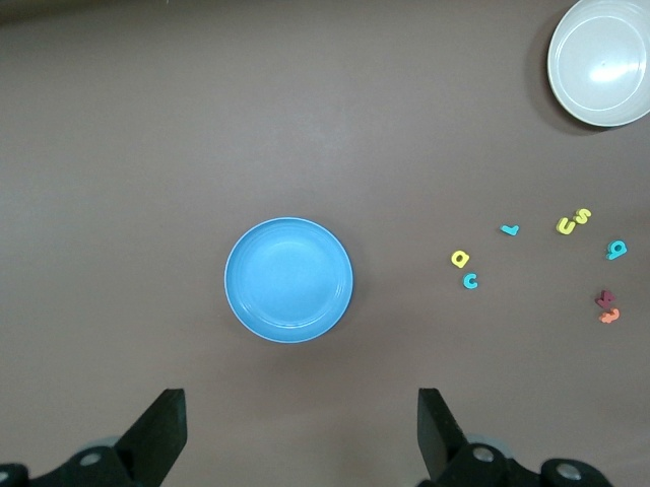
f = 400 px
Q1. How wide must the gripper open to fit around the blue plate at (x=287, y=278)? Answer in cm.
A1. 19.7 centimeters

